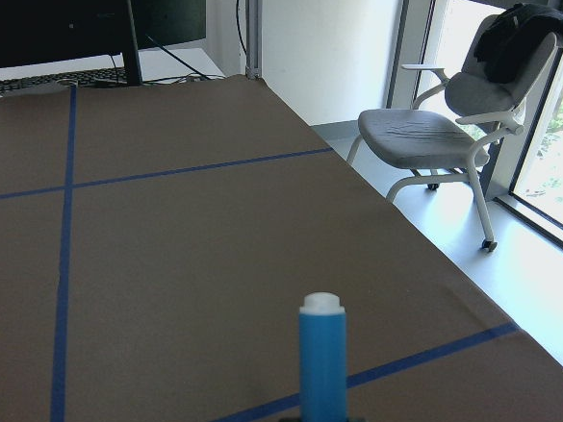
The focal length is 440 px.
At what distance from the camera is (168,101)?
0.887m

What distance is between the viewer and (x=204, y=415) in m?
0.343

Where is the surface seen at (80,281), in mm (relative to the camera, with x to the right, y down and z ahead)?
(-207, 72, 460)

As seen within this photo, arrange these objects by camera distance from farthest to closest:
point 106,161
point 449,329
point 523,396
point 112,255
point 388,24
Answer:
point 388,24 → point 106,161 → point 112,255 → point 449,329 → point 523,396

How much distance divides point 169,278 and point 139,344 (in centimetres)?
8.6

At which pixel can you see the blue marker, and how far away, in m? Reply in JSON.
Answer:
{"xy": [321, 363], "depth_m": 0.154}

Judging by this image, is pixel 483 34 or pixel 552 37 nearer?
pixel 552 37

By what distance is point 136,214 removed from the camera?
55.9cm

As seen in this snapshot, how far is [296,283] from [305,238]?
77 millimetres

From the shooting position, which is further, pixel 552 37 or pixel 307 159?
pixel 552 37

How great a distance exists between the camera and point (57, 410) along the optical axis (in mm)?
342

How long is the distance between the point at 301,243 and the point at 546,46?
1.523 metres

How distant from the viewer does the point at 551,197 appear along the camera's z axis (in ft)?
6.970

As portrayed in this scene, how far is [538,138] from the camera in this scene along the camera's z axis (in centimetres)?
212.0

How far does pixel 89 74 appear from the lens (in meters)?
1.219

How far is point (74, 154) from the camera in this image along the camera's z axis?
68.8 centimetres

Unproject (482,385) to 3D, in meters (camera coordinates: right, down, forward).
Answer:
(0.167, 0.146, 0.370)

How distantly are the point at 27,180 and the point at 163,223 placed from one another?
22.8 cm
